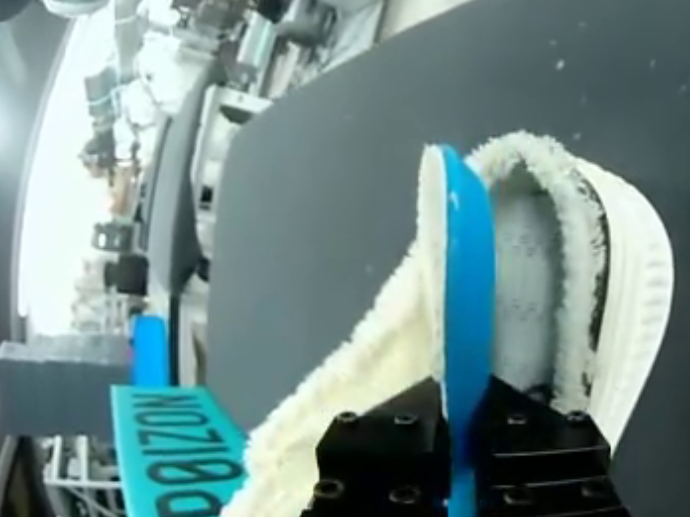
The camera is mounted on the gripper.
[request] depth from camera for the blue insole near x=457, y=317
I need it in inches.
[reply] about 3.7 in
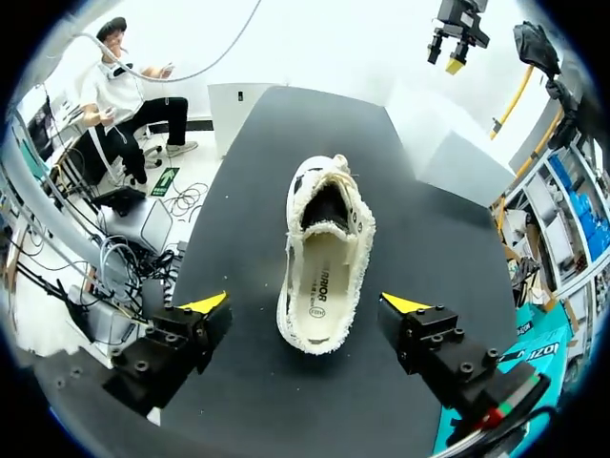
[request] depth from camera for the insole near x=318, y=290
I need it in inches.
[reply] about 8.4 in
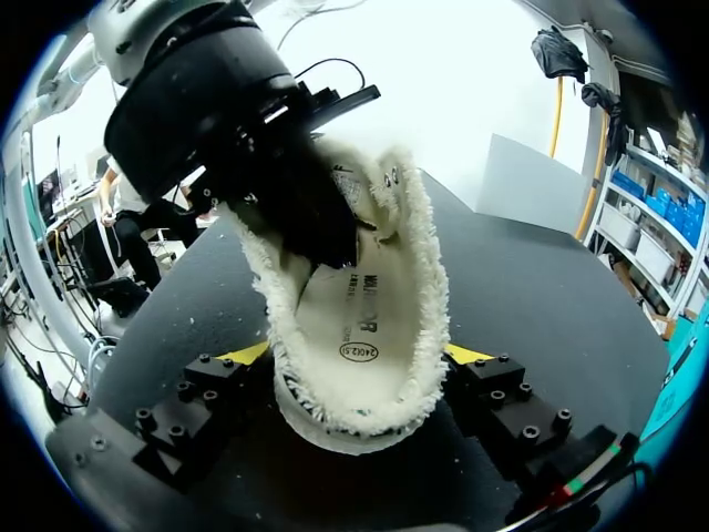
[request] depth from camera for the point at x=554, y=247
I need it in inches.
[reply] about 11.2 in
